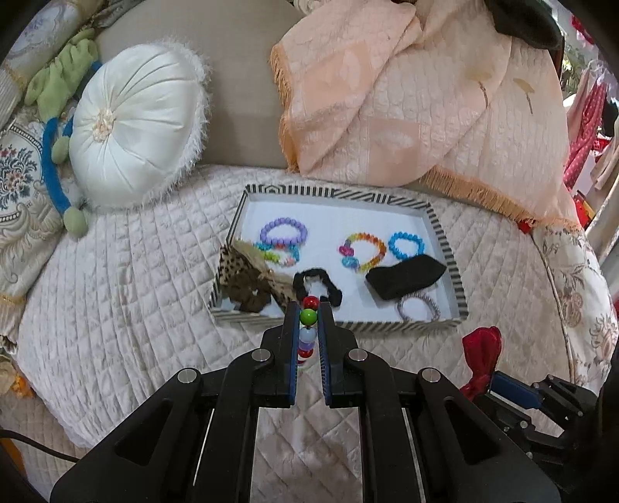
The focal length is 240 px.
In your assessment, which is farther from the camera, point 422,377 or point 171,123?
point 171,123

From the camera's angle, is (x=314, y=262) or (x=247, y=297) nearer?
(x=247, y=297)

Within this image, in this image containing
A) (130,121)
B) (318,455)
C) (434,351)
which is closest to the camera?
(318,455)

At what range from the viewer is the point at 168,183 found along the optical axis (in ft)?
1.251

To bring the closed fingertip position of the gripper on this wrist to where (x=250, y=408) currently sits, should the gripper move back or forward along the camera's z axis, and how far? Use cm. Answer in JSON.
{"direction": "back", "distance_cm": 7.2}

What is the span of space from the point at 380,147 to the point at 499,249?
32.8 centimetres

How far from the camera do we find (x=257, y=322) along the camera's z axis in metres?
0.267

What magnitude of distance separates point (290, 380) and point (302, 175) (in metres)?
0.451

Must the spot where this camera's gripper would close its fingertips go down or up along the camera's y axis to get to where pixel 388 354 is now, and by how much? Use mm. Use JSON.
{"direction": "down", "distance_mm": 87}

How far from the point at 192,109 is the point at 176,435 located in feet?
1.524

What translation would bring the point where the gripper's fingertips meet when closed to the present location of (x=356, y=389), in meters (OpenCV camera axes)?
(0.017, 0.009, -0.063)

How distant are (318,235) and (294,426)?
0.876 ft

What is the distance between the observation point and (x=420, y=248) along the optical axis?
35.8 centimetres

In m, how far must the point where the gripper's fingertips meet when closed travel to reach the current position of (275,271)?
0.195

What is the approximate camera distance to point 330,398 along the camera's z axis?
6.8cm

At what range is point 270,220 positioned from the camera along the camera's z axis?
0.380 meters

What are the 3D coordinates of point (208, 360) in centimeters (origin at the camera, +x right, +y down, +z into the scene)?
(-11.3, 12.3, 24.3)

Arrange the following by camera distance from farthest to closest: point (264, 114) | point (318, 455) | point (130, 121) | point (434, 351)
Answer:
1. point (264, 114)
2. point (130, 121)
3. point (434, 351)
4. point (318, 455)

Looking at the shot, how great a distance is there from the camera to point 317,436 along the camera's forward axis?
0.196m

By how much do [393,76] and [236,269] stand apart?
431 millimetres

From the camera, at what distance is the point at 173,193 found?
42.3cm

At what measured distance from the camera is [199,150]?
1.227 ft

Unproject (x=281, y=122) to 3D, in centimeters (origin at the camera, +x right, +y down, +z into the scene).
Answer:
(-4.4, -23.4, 37.8)

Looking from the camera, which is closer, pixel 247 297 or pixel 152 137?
pixel 247 297

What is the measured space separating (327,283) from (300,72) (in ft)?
1.230

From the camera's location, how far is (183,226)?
37.1 centimetres

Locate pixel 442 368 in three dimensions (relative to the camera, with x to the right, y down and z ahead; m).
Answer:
(0.175, 0.147, 0.246)
